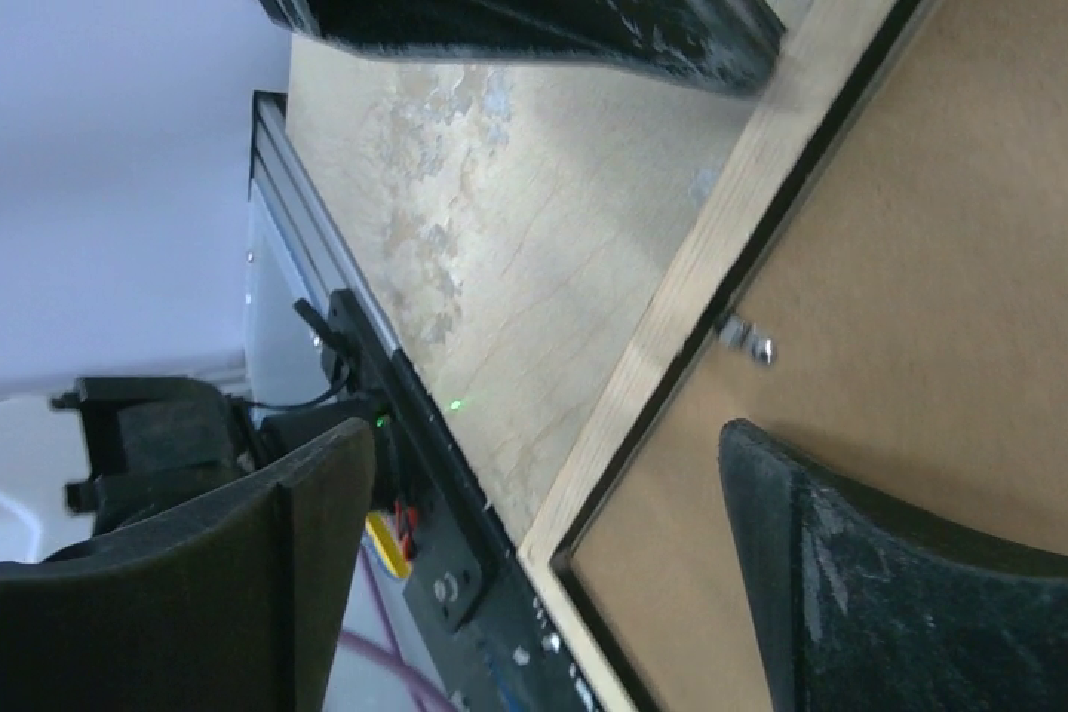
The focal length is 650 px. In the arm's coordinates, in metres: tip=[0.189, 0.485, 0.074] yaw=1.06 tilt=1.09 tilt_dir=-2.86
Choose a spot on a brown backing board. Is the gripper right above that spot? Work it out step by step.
Brown backing board: at (958, 297)
Spot straight below the gripper: (679, 402)
Offset right in the image ~ 0.066 m
Offset up in the image ~ 0.034 m
Image right, in the arm's axes = (cos(yaw), sin(yaw)) = (cos(1.06), sin(1.06)) = (0.489, 0.872)
Image up, in the arm's axes = (-sin(yaw), cos(yaw)) = (-0.872, 0.489)
Move = offset right * image right + offset up * image up = 0.066 * (0.489, 0.872) + 0.034 * (-0.872, 0.489) = (0.003, 0.074) m
Goal = tip + move = (0.189, 0.485) + (0.003, 0.074) = (0.192, 0.559) m
Length of the move = sqrt(0.003**2 + 0.074**2) = 0.074 m
Lined up (within 0.02 m)? 0.074 >= 0.02, so no
